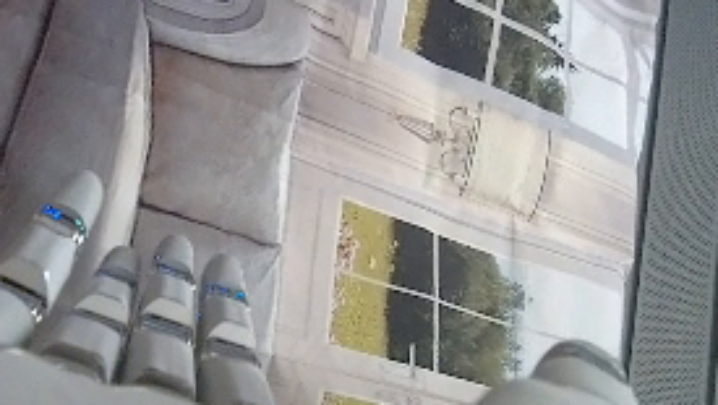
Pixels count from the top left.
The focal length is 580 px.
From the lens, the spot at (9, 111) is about 50.2 cm away.
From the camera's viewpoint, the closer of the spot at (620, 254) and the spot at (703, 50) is the spot at (620, 254).
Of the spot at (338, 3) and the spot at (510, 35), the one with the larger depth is the spot at (510, 35).
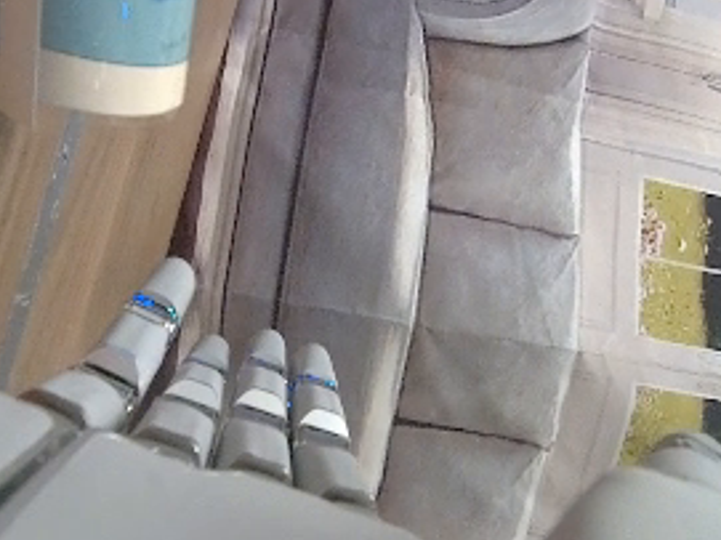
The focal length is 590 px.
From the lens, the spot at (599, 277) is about 58.2 cm away.
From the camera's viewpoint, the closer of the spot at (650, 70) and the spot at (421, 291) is the spot at (421, 291).
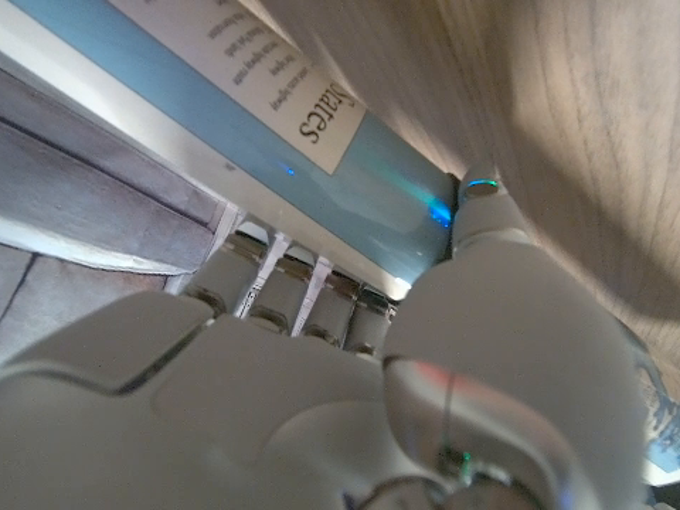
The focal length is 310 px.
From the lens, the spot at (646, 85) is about 9.8 cm away.
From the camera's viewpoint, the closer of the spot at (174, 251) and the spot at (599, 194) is the spot at (599, 194).
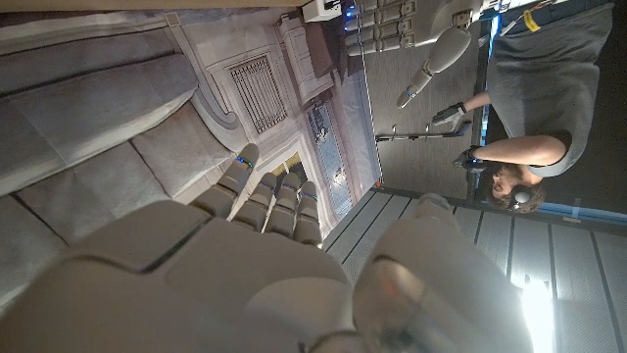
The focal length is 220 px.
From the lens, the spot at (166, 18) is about 51.8 cm away.
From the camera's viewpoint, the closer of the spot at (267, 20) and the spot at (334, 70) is the spot at (267, 20).
